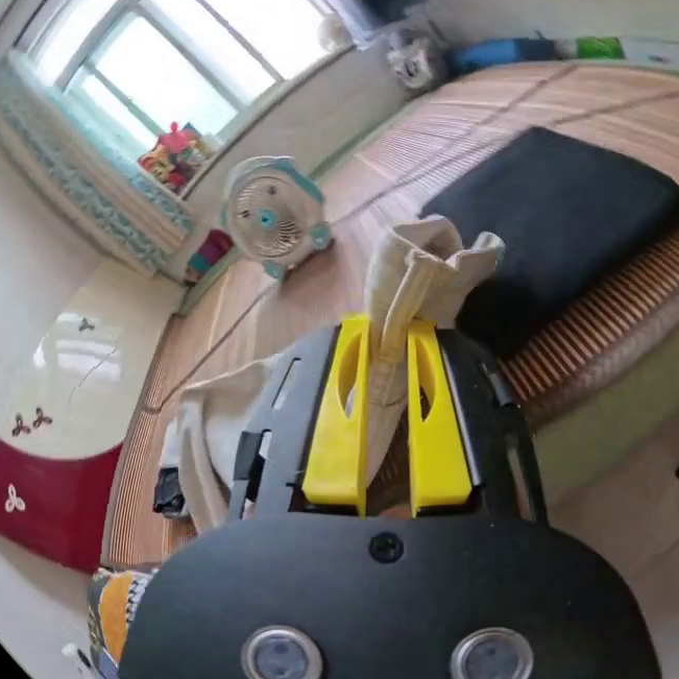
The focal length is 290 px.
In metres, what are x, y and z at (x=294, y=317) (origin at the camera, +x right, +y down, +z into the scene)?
(-0.123, -0.059, 0.794)

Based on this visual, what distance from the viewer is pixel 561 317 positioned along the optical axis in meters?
0.30

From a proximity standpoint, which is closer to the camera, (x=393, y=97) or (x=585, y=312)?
(x=585, y=312)

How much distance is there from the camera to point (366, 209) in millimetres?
855

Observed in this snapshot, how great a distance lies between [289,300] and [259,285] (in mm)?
336

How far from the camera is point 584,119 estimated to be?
392 millimetres

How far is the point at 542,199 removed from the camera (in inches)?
13.82

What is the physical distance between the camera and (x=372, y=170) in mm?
1042

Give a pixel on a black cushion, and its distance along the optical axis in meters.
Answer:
(562, 221), 0.309 meters

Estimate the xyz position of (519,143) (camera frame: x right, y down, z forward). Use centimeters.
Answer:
(34.0, -39.2, 42.1)

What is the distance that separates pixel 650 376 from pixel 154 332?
218.5cm

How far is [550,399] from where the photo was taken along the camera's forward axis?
0.27 m

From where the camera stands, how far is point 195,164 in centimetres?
175.0

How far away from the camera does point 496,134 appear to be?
586 millimetres

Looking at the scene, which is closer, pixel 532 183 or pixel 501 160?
pixel 532 183

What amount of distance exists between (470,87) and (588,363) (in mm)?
1380

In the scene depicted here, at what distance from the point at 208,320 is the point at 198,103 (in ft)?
5.31

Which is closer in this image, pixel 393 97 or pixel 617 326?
pixel 617 326
